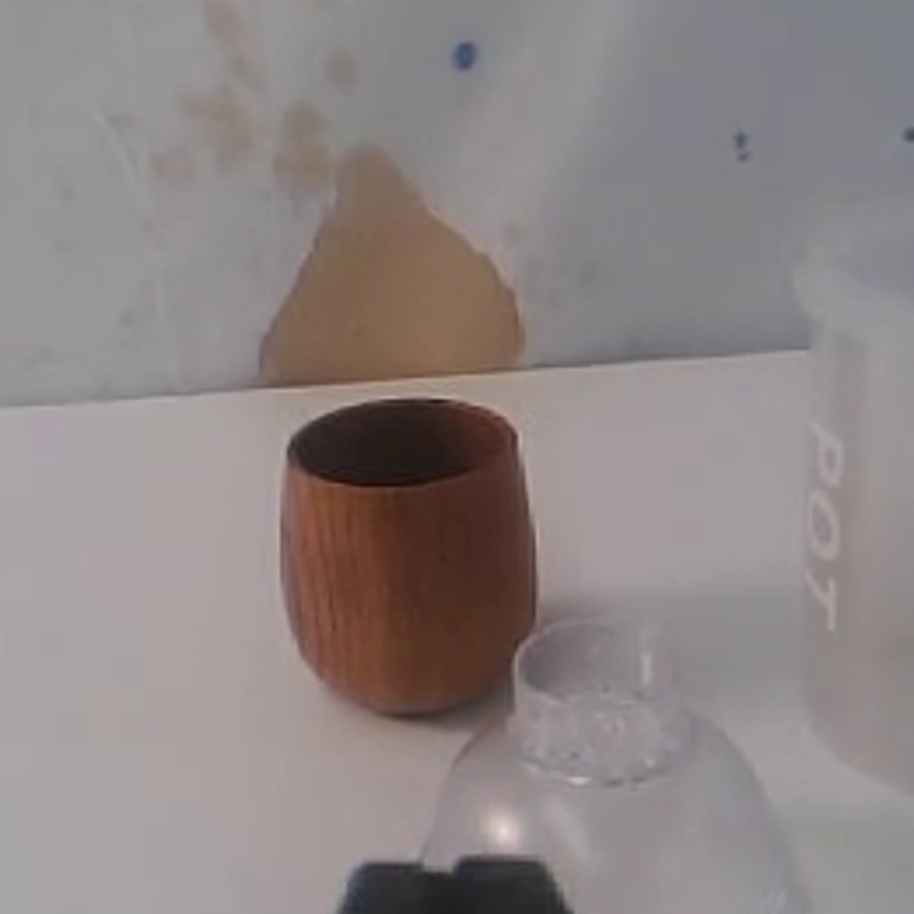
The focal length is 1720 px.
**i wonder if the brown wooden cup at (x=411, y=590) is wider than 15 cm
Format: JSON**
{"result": false}

